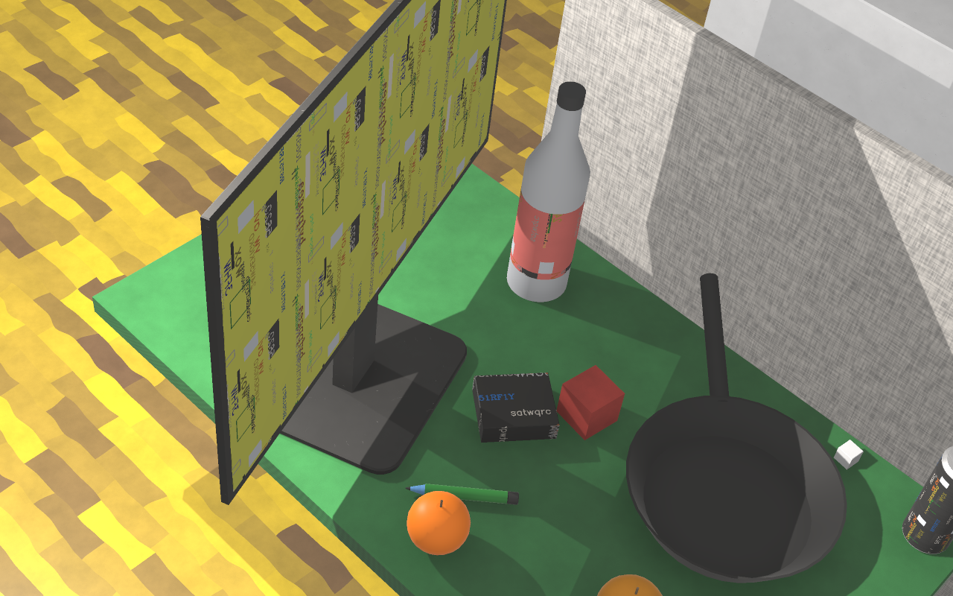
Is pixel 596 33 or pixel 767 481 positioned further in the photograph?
pixel 596 33

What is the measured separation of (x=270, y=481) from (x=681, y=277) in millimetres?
875

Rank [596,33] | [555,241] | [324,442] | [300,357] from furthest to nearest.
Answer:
[596,33], [555,241], [324,442], [300,357]

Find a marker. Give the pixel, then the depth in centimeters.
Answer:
(470,493), 145.4 centimeters

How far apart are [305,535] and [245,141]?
1.086m

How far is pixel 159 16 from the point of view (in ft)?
11.305

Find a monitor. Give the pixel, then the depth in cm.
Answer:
(343,244), 128.6 cm

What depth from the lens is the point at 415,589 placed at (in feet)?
4.538

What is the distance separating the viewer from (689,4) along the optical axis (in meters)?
3.709

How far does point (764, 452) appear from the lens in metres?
1.542

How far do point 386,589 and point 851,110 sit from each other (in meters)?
1.623

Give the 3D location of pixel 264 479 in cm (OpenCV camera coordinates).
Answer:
(-39.4, 33.8, 252.4)

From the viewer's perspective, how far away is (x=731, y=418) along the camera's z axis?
5.066ft

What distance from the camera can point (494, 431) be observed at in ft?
4.937

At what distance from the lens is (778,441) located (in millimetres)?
1534

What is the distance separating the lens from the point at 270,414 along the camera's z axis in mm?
1272

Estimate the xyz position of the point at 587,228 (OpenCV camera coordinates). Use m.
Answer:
(0.188, -0.117, 2.284)

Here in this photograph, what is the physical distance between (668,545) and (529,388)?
252 millimetres

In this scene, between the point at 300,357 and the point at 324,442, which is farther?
the point at 324,442
